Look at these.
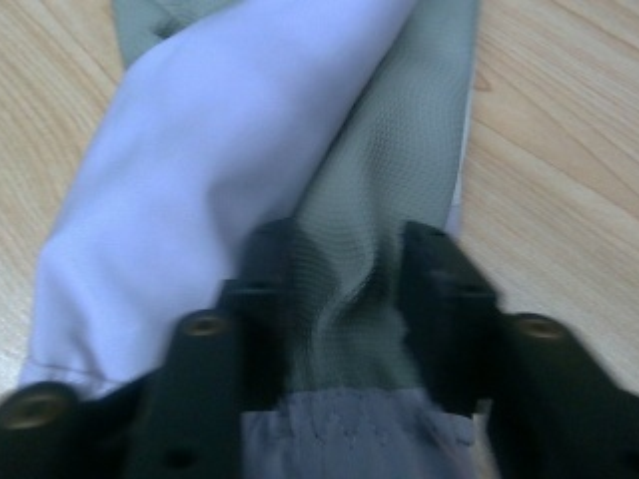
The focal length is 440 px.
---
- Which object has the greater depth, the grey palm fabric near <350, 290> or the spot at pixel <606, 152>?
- the spot at pixel <606, 152>
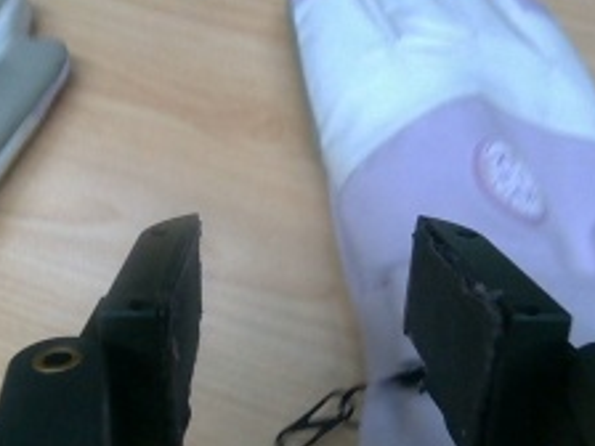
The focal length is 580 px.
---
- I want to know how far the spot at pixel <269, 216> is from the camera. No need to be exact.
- 0.22m
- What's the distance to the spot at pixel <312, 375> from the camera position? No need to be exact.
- 0.19m
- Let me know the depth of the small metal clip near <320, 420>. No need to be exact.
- 0.18m
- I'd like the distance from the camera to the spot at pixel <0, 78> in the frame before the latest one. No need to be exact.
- 0.14m
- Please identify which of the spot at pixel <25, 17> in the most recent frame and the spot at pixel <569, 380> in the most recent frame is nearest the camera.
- the spot at pixel <569, 380> in the most recent frame
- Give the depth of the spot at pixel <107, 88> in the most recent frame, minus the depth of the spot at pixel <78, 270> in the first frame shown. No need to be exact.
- 0.16m
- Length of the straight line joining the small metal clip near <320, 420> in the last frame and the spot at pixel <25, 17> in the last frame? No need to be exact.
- 0.20m
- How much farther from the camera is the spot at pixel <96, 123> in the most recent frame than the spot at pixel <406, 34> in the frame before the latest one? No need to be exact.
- 0.10m
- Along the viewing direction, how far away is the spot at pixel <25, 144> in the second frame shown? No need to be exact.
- 0.22m
